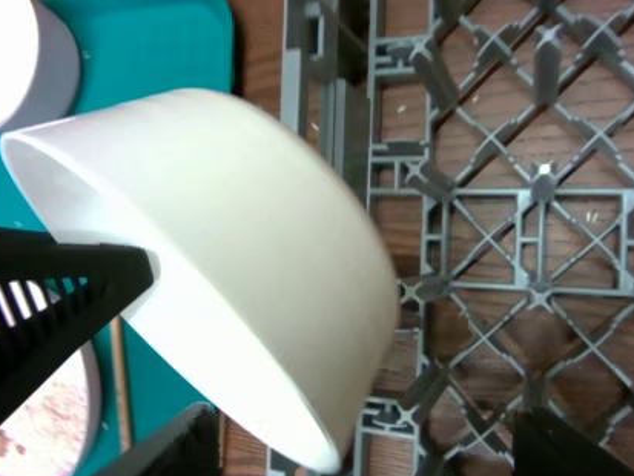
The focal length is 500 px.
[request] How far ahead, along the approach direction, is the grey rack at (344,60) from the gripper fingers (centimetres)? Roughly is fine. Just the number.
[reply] 23
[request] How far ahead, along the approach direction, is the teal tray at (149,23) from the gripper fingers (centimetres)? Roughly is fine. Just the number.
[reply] 34
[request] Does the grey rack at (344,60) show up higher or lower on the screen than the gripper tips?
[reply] higher
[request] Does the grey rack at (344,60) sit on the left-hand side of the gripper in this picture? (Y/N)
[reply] Y
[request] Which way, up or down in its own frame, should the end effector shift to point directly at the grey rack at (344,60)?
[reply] up
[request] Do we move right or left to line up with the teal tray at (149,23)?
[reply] left
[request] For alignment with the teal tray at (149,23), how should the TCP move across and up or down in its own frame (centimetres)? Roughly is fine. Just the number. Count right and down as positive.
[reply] [-17, -7]
